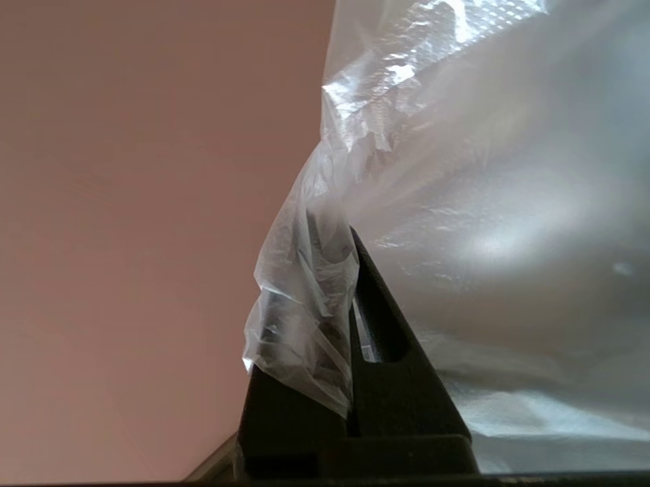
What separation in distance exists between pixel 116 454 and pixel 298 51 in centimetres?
86.5

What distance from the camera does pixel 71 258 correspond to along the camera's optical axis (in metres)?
0.753

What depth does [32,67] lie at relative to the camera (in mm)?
715

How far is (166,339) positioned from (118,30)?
0.566 metres

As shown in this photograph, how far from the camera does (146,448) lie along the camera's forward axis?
83.3 centimetres

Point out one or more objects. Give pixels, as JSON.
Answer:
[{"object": "new bag", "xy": [504, 222]}]

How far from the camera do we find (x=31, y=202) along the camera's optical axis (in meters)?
0.728

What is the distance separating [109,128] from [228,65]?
248 millimetres

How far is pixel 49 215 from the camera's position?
736 mm

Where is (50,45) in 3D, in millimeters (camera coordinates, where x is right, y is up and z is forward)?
(-480, 346, 720)

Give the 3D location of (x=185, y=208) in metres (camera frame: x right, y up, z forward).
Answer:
(-0.265, 0.066, 0.804)

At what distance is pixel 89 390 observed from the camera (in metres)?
0.782

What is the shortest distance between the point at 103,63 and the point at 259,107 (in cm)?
28.5

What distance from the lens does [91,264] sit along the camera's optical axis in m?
0.762

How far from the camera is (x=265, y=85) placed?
0.836m
